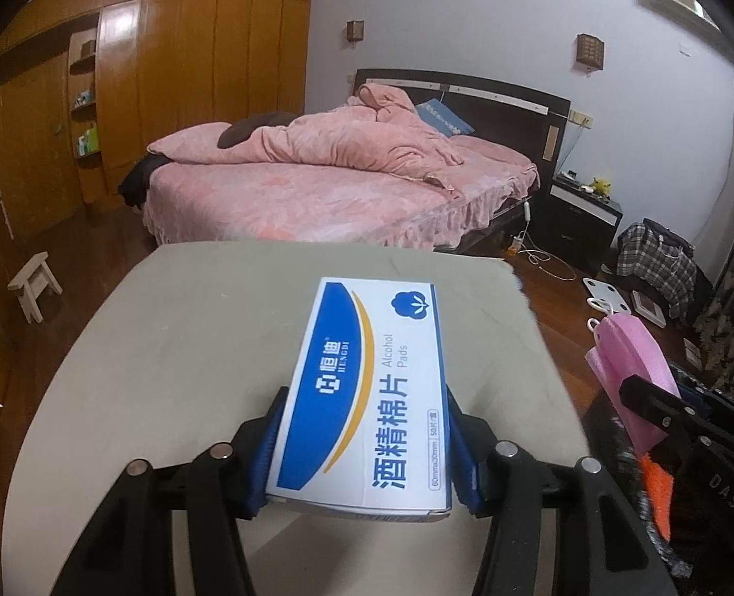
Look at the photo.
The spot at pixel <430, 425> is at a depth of 91 millimetres.
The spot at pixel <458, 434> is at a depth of 85 millimetres.
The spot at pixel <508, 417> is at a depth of 236 millimetres.
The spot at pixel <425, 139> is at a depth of 1090 millimetres.
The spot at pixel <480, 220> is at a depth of 1159 millimetres.
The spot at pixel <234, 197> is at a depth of 721 millimetres.
